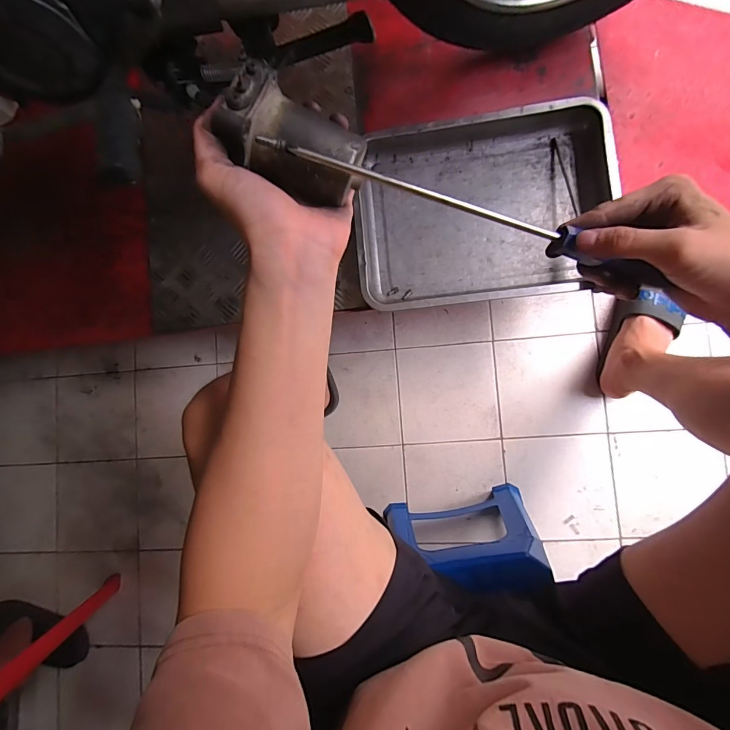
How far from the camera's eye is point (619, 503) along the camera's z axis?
2.422 ft

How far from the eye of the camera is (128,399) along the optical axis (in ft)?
2.86

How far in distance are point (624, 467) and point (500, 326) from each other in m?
0.36

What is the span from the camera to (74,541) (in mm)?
837

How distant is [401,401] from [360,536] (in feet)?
1.55

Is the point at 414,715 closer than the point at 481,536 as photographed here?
Yes

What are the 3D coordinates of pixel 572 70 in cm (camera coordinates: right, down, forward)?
(33.7, -47.8, 62.1)

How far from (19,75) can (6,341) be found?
1.929ft

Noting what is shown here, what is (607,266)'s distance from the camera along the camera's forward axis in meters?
0.28

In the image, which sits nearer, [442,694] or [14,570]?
[442,694]

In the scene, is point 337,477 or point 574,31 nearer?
point 337,477

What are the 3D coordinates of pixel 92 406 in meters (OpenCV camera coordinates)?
(-0.621, 0.095, 0.872)

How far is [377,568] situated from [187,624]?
0.588 ft

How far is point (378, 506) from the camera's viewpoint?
2.567 ft

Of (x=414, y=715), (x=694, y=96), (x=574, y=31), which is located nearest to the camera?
(x=414, y=715)

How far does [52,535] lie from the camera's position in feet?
2.80

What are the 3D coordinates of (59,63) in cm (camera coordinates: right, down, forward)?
(-31.0, -30.5, 38.6)

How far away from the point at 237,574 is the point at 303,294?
0.591 ft

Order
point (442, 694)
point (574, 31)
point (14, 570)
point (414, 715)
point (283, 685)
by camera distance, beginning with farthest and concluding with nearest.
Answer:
point (14, 570), point (574, 31), point (442, 694), point (414, 715), point (283, 685)

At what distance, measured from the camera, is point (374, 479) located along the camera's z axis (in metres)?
0.79

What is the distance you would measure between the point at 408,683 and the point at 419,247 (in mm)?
563

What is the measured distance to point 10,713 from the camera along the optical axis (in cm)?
80.8

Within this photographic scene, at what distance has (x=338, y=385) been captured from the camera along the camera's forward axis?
2.680 ft
